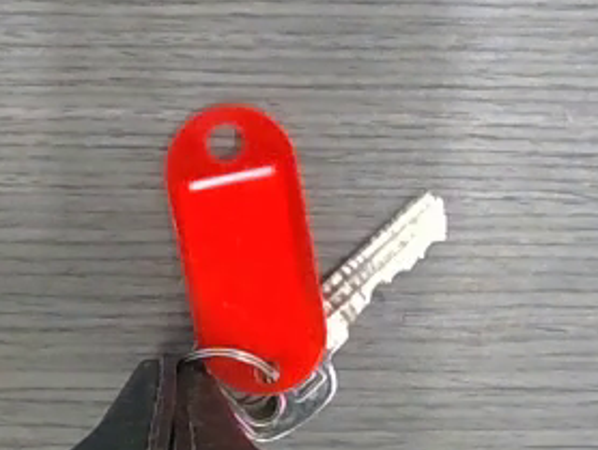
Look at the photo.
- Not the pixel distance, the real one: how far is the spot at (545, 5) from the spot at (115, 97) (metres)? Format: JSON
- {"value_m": 0.072}
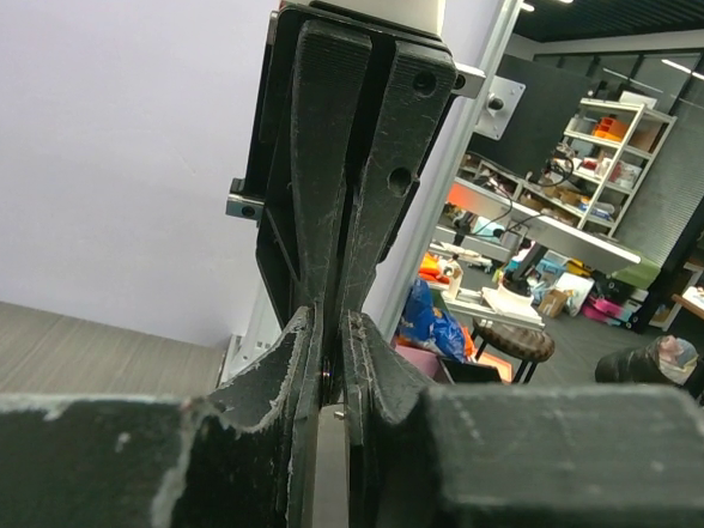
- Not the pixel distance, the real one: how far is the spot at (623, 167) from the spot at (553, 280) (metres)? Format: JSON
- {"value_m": 1.431}
